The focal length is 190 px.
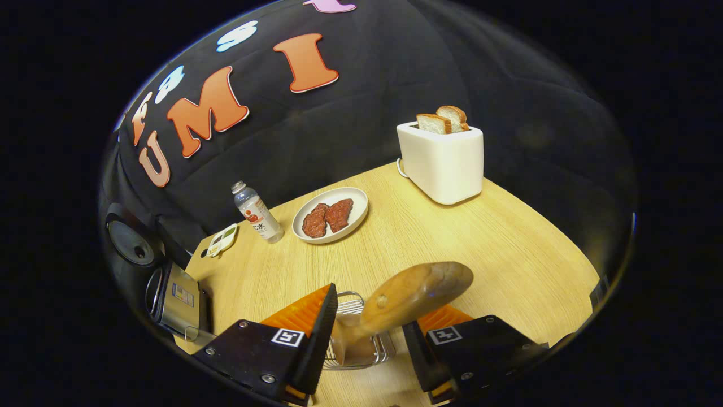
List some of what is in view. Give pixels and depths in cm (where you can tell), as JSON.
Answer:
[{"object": "table", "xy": [452, 243], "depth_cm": 26.2}, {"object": "wire chopstick holder", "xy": [385, 347]}]

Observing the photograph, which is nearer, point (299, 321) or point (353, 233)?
point (299, 321)

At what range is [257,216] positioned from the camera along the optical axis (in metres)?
0.383

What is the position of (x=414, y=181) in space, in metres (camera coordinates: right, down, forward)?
(0.125, -0.069, 0.419)

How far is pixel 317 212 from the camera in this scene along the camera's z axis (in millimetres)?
450

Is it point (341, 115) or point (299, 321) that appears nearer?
point (299, 321)

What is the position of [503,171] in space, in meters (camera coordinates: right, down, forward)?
(0.559, -0.160, 0.547)

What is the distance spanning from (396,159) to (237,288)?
670 mm

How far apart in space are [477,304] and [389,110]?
2.023 feet

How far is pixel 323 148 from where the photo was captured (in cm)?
56.0

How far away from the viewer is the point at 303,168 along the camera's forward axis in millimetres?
585

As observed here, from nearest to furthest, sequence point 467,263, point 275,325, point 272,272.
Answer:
point 275,325
point 467,263
point 272,272

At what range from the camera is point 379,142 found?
0.580 m

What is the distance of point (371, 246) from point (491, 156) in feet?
2.113

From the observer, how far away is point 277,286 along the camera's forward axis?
0.298m

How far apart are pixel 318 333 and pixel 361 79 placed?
2.130 ft

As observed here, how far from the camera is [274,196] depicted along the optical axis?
62.1 cm

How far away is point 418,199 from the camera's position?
15.29 inches
